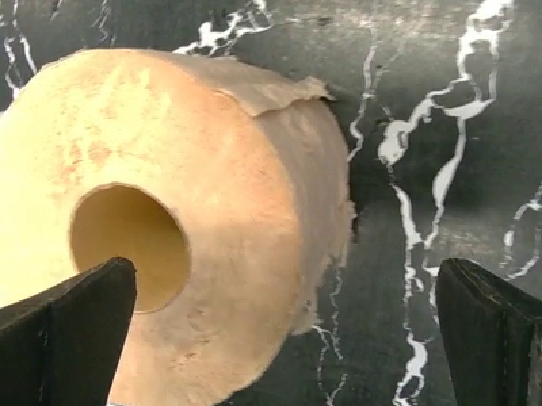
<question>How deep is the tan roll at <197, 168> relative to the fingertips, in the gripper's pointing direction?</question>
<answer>Something like 0.9 inches.</answer>
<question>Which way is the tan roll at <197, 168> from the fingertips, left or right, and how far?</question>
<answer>Close to 1.0 inches to the left.</answer>
